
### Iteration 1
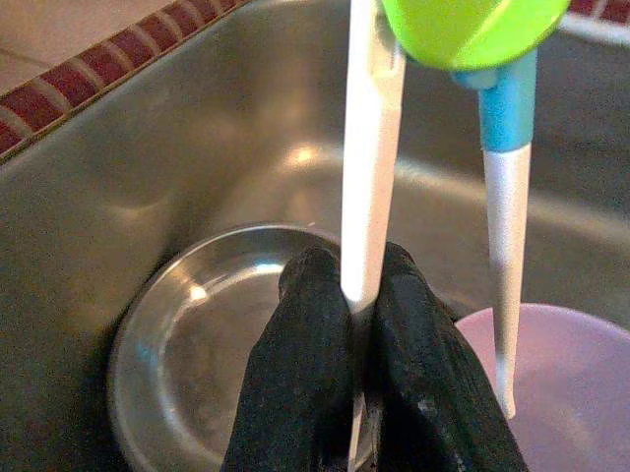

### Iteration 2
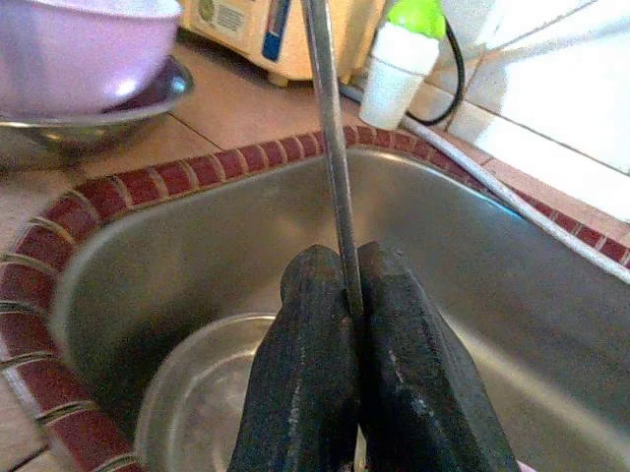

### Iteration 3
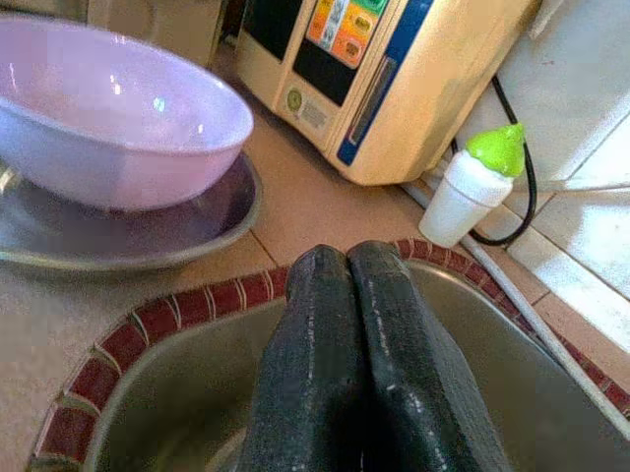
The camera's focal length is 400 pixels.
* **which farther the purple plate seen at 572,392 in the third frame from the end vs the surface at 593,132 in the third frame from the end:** the surface at 593,132 in the third frame from the end
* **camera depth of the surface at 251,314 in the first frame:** 251 mm
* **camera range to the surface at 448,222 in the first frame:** 306 mm
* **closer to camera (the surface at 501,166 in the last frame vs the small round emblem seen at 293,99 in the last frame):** the surface at 501,166 in the last frame
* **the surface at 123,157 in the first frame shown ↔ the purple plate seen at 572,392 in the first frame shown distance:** 254 mm
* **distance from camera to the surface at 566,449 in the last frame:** 296 mm
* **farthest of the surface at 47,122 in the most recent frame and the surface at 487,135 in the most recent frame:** the surface at 487,135 in the most recent frame
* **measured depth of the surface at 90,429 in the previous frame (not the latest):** 98 mm
